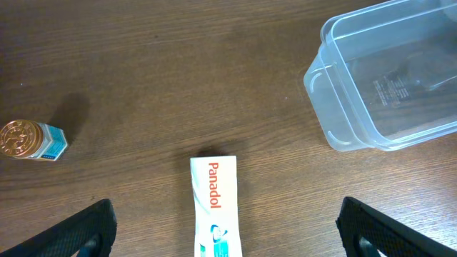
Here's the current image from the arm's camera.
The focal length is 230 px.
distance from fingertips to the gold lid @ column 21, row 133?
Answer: It's 250 millimetres.
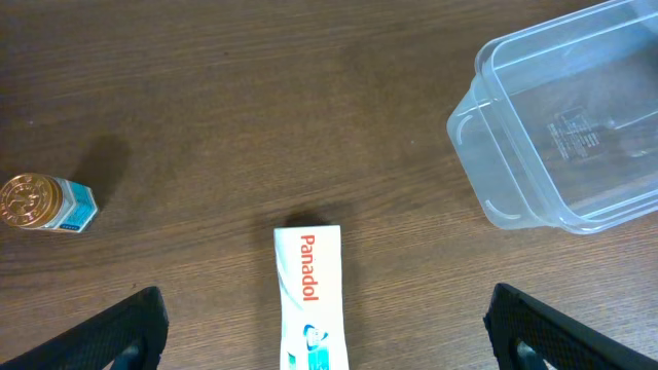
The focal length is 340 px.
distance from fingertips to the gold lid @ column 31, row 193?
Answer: It's 250 millimetres.
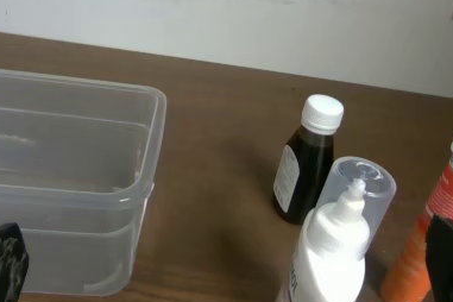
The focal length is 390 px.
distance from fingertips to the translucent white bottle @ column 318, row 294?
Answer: It's 107 millimetres.
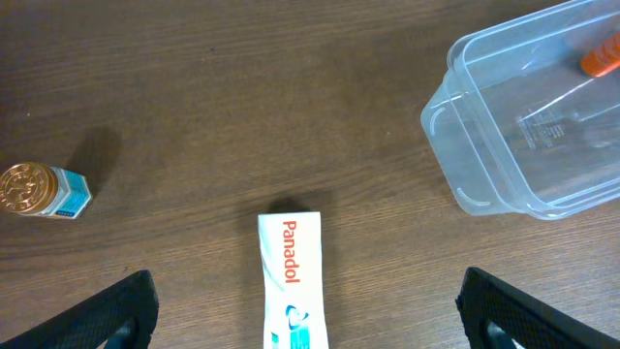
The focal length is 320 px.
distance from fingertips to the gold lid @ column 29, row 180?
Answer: It's 251 millimetres.
